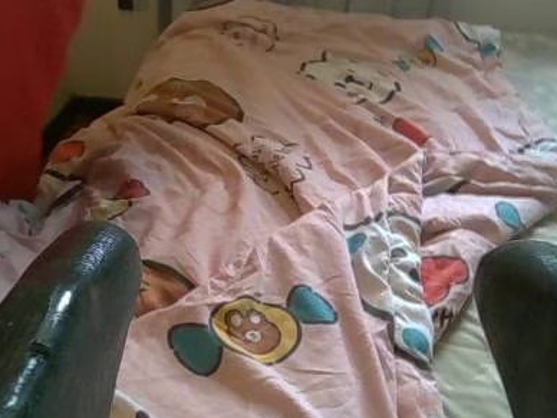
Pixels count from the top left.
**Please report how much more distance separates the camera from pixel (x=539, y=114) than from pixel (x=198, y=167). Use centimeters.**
31 centimetres

